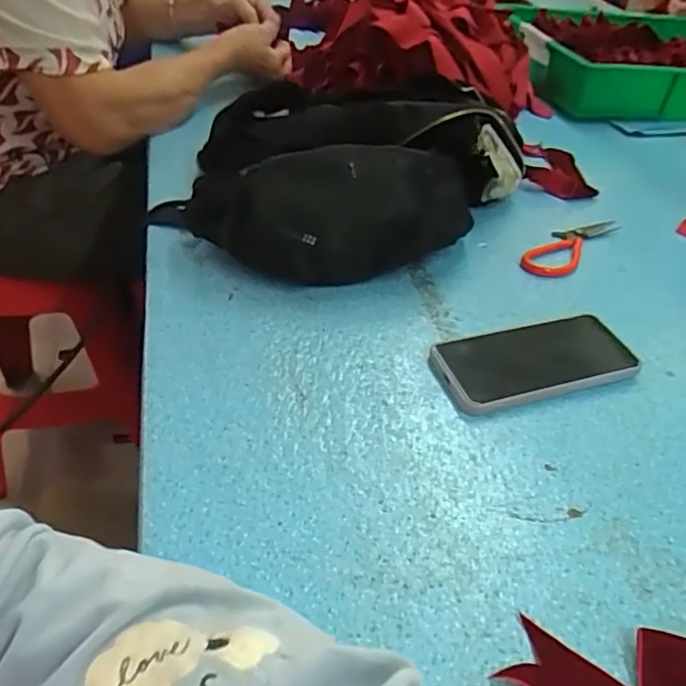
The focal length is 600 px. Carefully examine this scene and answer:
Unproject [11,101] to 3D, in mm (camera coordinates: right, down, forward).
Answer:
(-378, -275, 767)

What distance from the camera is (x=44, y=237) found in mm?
874

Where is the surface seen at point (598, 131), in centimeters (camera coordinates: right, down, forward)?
(39.1, -31.9, 91.1)

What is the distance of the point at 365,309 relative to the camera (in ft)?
1.76

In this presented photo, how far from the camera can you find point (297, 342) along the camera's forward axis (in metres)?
0.49

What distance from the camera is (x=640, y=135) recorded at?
0.90 metres

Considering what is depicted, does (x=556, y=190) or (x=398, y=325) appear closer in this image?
(x=398, y=325)

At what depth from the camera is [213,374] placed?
460 millimetres

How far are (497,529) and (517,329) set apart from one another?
200mm

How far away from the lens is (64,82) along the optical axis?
686 mm

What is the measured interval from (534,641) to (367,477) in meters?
0.14

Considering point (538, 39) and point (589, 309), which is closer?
point (589, 309)

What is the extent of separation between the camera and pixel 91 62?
685 millimetres

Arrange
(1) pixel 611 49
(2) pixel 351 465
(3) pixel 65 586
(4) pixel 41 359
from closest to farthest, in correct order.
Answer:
(3) pixel 65 586 → (2) pixel 351 465 → (1) pixel 611 49 → (4) pixel 41 359

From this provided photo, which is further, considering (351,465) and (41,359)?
(41,359)

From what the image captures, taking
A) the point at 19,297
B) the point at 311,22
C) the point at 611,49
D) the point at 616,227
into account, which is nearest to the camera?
the point at 616,227

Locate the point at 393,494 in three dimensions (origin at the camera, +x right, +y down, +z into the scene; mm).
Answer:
(34, 98, 380)

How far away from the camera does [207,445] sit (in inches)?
16.11

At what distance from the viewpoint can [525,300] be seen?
55.7 cm

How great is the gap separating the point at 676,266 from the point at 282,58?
1.960 ft

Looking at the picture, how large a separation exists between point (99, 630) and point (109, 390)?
2.858 ft

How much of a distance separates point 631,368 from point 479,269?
18.8cm

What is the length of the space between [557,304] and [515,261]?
3.22 inches
